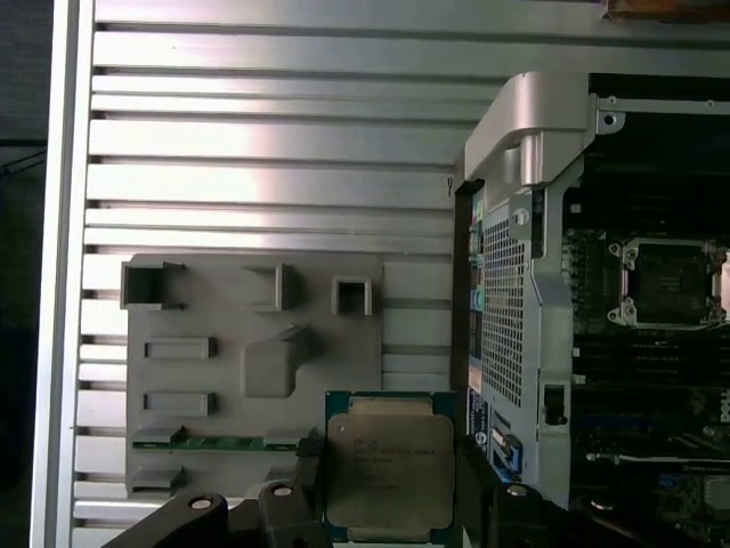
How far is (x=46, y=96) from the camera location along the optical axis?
4.148 feet

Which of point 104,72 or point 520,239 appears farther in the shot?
point 104,72

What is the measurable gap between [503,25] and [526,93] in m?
0.22

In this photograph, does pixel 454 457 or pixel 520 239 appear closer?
pixel 454 457

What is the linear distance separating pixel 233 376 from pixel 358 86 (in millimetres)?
276

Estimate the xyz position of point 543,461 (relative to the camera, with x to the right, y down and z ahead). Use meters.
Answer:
(0.089, 0.090, 0.222)

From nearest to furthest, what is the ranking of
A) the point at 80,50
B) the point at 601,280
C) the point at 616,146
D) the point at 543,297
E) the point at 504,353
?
the point at 543,297 → the point at 504,353 → the point at 616,146 → the point at 601,280 → the point at 80,50

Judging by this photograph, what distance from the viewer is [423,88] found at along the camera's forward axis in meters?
0.40

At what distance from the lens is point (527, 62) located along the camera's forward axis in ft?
1.31

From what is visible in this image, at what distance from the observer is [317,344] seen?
387 millimetres

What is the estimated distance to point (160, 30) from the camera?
1.317ft

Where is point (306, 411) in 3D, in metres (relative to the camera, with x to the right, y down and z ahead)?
(-0.048, 0.113, 0.386)

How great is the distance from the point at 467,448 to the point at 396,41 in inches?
14.53

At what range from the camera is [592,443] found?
323 mm

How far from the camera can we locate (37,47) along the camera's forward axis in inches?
49.99

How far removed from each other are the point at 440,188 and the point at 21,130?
1388mm

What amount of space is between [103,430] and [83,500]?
0.06m

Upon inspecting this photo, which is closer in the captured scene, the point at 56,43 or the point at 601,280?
the point at 601,280

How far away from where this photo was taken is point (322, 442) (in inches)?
5.82

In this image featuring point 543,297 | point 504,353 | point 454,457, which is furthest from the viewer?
point 504,353

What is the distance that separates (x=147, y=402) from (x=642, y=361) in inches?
16.28

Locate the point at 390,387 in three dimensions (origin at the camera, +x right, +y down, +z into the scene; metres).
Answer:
(0.024, 0.094, 0.393)

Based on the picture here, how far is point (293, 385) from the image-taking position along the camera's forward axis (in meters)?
0.26
